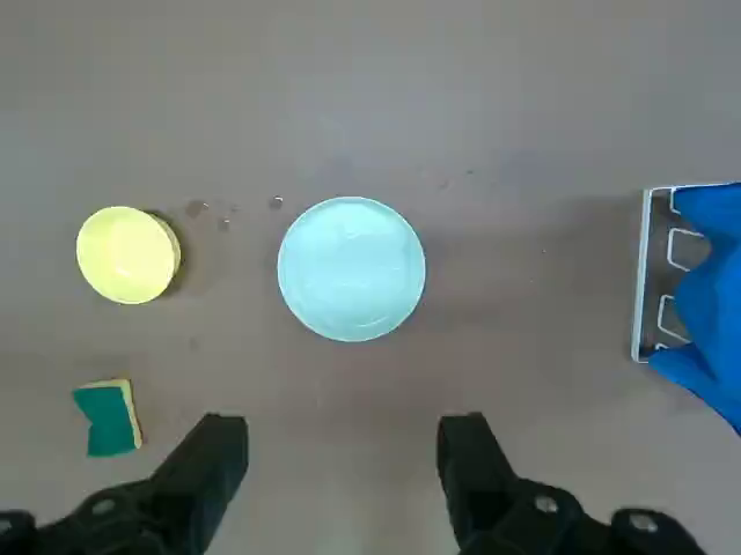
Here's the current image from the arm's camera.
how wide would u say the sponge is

~7 cm

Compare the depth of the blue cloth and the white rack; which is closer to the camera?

the blue cloth

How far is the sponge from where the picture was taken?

~62 cm

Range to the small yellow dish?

~57 cm

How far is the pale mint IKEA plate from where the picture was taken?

~57 cm

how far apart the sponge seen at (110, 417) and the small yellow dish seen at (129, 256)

~23 cm

